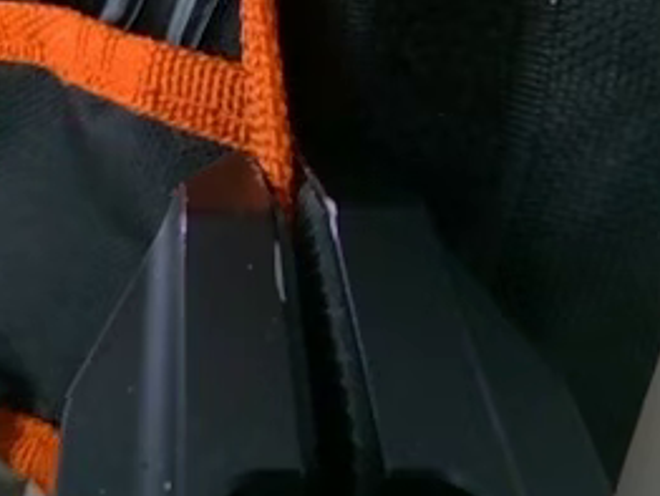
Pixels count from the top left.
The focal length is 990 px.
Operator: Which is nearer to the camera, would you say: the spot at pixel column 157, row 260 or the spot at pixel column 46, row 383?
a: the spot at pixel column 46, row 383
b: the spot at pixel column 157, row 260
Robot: b: the spot at pixel column 157, row 260
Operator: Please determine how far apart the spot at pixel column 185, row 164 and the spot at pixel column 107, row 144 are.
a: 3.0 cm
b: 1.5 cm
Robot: b: 1.5 cm
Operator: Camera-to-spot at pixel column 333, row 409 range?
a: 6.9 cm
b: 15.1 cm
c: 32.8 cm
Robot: a: 6.9 cm
